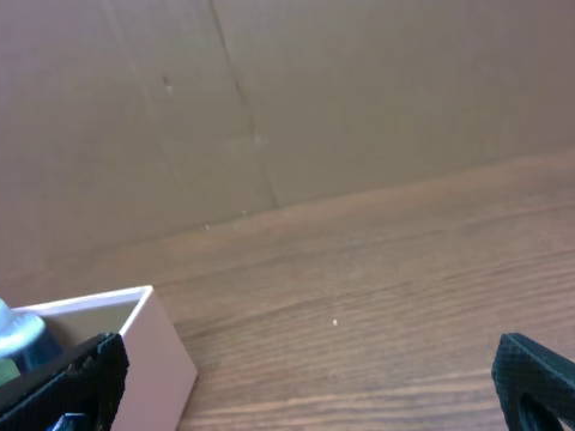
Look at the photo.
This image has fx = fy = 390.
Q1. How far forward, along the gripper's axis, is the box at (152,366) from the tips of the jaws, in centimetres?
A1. 14.5 centimetres.

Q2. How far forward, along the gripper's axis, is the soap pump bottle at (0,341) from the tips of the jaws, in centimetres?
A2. 15.5 centimetres.

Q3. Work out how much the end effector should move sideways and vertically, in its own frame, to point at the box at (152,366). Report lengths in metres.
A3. 0.115 metres left; 0.155 metres down.

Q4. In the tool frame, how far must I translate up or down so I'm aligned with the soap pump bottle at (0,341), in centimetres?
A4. 14.2 centimetres down.

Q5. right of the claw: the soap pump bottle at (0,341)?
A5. No

